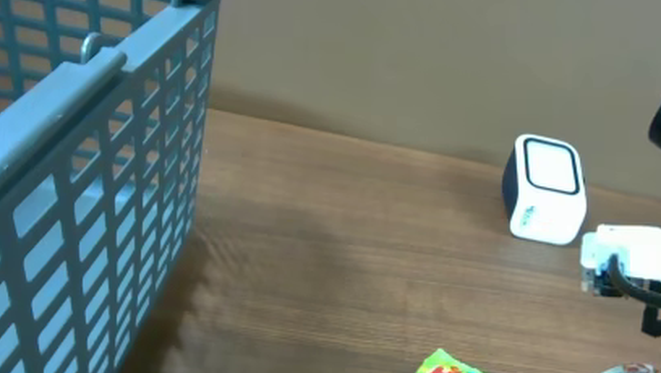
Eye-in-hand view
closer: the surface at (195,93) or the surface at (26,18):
The surface at (195,93).
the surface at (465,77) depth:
0.708 m.
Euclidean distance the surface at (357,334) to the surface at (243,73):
0.423 m.
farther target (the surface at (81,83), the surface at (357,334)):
The surface at (357,334).
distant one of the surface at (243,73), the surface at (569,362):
The surface at (243,73).
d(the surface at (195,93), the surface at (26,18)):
0.199 m.
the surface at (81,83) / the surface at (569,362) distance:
0.472 m.
